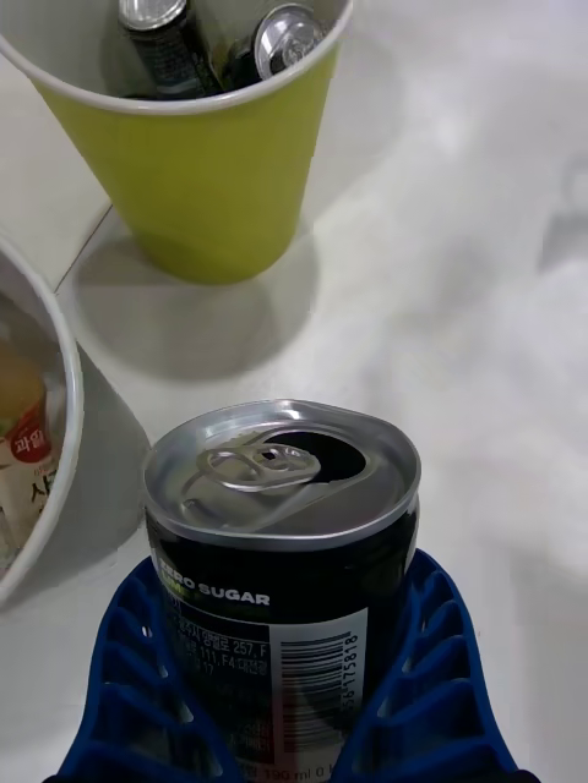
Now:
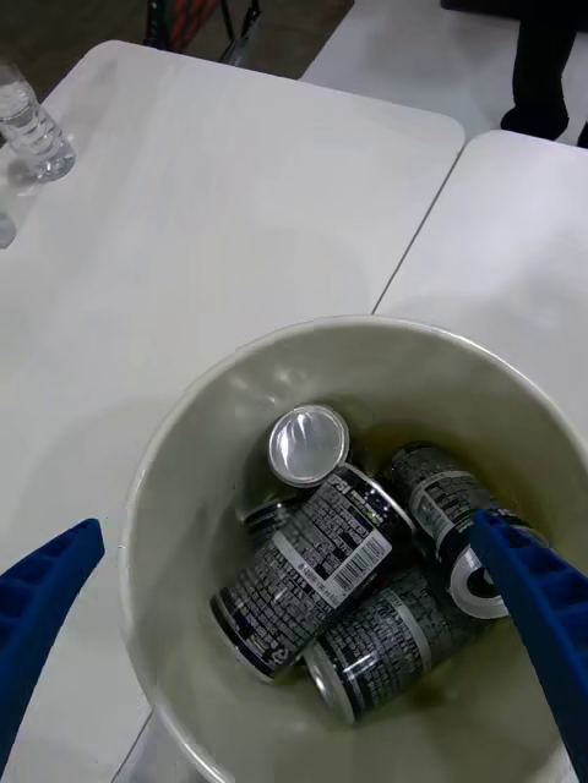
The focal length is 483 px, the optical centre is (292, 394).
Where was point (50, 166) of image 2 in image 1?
out of view
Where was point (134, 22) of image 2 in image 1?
out of view
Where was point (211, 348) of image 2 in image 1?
hidden
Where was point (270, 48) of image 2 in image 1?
out of view
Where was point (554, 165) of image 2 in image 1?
out of view
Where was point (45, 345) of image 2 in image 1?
out of view
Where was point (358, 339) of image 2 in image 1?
out of view
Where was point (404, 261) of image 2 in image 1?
out of view
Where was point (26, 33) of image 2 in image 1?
out of view
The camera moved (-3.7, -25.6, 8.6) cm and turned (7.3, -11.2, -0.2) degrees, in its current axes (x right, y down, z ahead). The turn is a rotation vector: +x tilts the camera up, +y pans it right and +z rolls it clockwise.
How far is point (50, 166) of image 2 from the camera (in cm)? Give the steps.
Match in image 1: out of view, so can't triangulate
Estimated depth ≈ 63.4 cm
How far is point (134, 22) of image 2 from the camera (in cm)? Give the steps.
Match in image 1: out of view, so can't triangulate
Estimated depth ≈ 225.5 cm
